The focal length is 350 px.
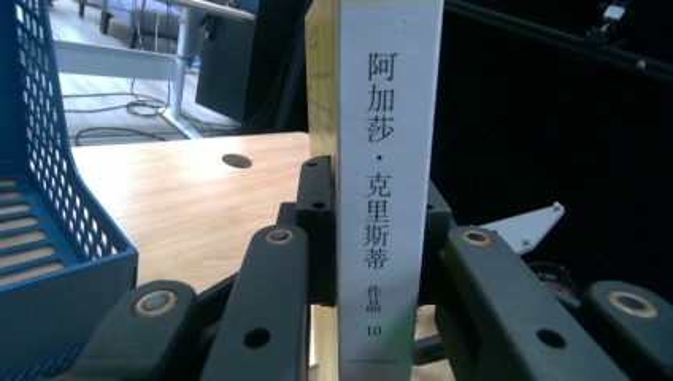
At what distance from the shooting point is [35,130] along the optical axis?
1.044 ft

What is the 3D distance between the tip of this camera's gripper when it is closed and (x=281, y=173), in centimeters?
47.1

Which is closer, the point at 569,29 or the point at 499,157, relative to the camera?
the point at 569,29

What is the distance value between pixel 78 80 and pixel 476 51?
2.336 meters

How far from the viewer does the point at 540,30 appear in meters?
1.066

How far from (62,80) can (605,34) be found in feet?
8.831

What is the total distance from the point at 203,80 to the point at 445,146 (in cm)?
150.8

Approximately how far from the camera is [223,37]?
1870 mm

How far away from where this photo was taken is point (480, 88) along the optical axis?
1.236 m

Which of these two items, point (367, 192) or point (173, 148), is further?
point (173, 148)

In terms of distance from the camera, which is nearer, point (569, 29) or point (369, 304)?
point (369, 304)

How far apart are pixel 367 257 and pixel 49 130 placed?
1.107 ft

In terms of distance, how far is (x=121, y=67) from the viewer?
169.5cm

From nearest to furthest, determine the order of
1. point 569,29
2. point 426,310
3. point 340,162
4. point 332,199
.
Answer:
point 340,162 < point 332,199 < point 426,310 < point 569,29

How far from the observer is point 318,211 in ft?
0.272

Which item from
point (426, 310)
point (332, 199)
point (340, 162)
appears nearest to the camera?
point (340, 162)

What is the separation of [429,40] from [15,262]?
36.5cm

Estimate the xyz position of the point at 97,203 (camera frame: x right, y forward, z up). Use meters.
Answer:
(-0.169, 0.242, -0.009)

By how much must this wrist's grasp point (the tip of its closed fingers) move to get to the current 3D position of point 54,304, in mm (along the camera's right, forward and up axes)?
(-164, 86, -69)

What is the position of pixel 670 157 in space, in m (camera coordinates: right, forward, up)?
(0.937, 0.961, 0.092)

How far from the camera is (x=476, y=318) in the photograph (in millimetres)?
62

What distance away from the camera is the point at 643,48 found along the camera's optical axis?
95.8cm

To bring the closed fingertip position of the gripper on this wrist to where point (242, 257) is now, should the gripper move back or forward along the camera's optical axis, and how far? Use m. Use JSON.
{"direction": "forward", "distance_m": 0.264}

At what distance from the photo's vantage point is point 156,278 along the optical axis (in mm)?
312

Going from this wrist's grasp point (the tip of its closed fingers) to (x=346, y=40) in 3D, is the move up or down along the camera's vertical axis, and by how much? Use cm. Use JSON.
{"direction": "up", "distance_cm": 2.2}

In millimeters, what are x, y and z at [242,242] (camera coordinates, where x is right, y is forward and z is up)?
(-108, 393, -59)

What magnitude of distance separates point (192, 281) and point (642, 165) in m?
1.243
